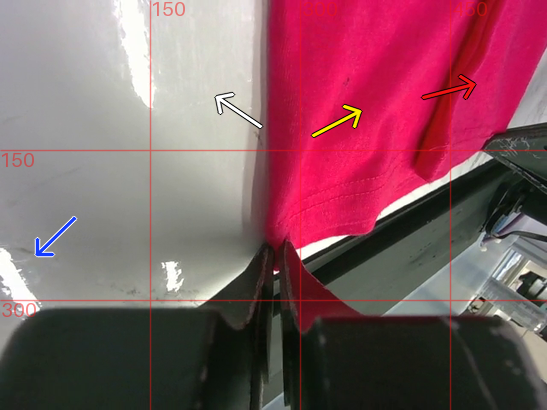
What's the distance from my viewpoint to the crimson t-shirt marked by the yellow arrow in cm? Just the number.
13.0
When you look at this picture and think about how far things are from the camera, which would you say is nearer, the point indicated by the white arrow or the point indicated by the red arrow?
point indicated by the white arrow
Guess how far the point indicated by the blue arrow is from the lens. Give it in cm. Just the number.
8.7
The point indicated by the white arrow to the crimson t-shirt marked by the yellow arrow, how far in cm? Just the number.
6.1
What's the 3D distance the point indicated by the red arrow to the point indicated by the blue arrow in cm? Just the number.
20.2
